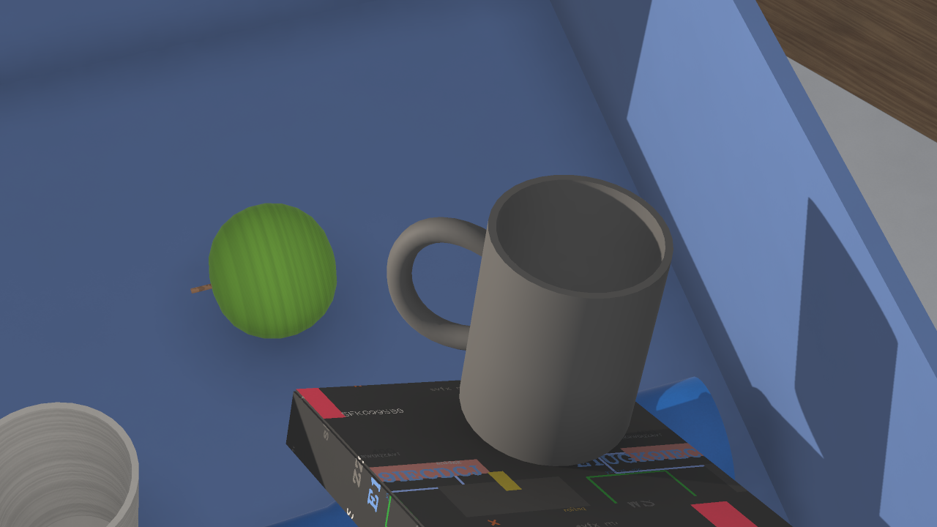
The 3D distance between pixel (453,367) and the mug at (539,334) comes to ten inches.
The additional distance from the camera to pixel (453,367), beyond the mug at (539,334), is ten inches.
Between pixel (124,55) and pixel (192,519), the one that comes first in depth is pixel (192,519).
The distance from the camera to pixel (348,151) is forty-one inches.
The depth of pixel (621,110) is forty inches.
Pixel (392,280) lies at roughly thirty inches from the camera.
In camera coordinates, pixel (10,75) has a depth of forty-two inches.
